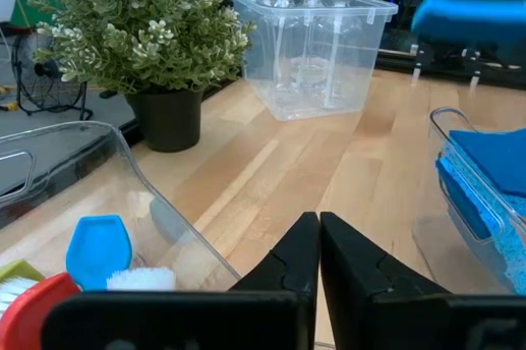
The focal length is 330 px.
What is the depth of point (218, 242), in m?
0.28
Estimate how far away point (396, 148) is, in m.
0.42
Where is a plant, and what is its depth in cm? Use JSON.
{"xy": [151, 38], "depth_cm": 27.1}
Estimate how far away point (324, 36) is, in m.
0.41
